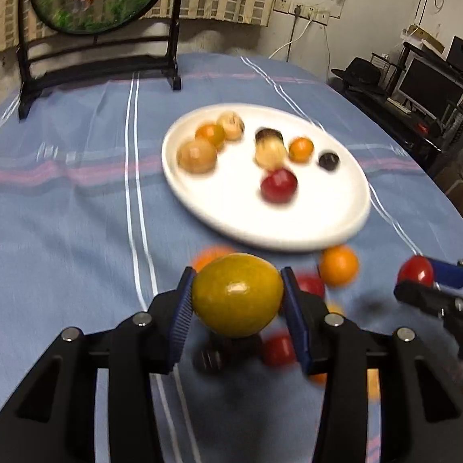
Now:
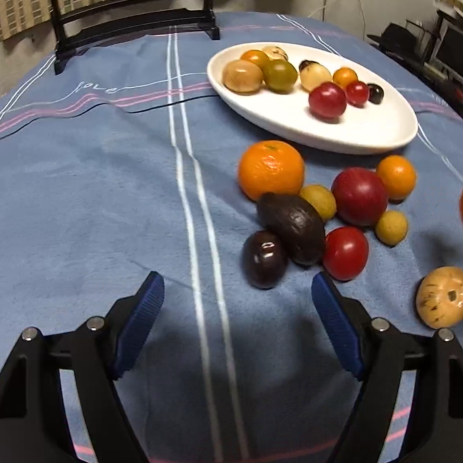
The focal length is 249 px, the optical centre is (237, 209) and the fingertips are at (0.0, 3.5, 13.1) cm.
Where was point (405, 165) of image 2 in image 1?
[348, 257]
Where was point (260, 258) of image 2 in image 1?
[207, 364]
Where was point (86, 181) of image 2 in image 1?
[52, 270]
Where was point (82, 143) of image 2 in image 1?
[45, 229]
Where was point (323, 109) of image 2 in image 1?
[273, 195]
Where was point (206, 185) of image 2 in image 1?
[160, 288]
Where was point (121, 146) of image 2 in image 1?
[81, 240]
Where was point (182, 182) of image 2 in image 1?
[139, 284]
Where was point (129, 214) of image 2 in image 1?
[95, 311]
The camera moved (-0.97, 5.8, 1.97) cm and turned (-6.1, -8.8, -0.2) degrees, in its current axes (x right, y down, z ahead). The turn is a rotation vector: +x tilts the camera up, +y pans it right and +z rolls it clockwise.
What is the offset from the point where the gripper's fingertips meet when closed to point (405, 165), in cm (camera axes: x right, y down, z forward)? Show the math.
Match in image 1: (348, 257)
Lens distortion: too large to triangulate
Estimated depth ≈ 16.8 cm
Right of the camera ≈ 13.9 cm
Down from the camera ≈ -3.7 cm
Offset = (right, down, depth) - fingertips = (13.9, -3.7, 16.8) - (0.0, 3.5, 13.1) = (13.9, -7.2, 3.7) cm
Would the fingertips close on that exact spot? no
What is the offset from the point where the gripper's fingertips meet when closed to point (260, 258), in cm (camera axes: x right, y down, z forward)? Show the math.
Match in image 1: (207, 364)
Lens distortion: too large to triangulate
Estimated depth ≈ 12.7 cm
Right of the camera = (x - centre x) * depth / focal length = (260 - 237) * 12.7 / 249 = 1.2 cm
Down from the camera = (y - centre y) * depth / focal length = (258 - 209) * 12.7 / 249 = 2.5 cm
Offset = (right, down, depth) - fingertips = (1.2, 2.5, 12.7) - (0.0, 3.5, 13.1) = (1.2, -1.0, -0.4) cm
Would the fingertips close on that exact spot? maybe
